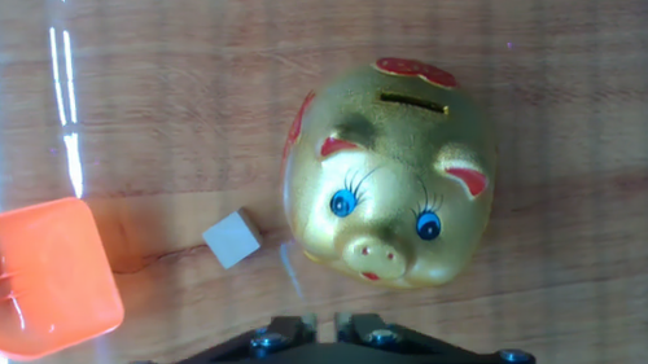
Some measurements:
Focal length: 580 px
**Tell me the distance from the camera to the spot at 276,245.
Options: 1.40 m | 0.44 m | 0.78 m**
0.44 m

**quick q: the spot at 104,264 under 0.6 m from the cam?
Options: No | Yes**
Yes

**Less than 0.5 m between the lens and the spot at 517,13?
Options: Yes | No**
Yes

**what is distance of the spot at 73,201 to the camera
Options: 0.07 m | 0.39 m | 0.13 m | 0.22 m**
0.39 m

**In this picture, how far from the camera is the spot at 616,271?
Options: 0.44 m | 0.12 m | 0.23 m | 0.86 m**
0.44 m

